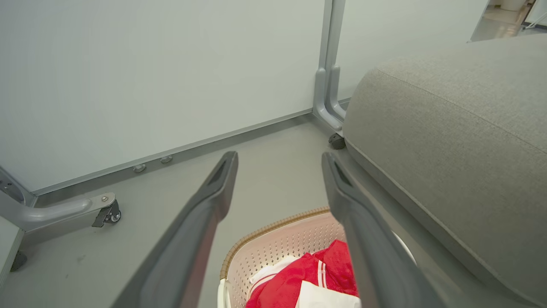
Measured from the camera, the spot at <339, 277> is 40.1 centimetres away.
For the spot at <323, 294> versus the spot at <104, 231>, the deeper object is the spot at <104, 231>.
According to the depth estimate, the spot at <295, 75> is 72.5 centimetres from the camera.
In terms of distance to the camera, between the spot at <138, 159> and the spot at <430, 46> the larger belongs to the spot at <430, 46>.
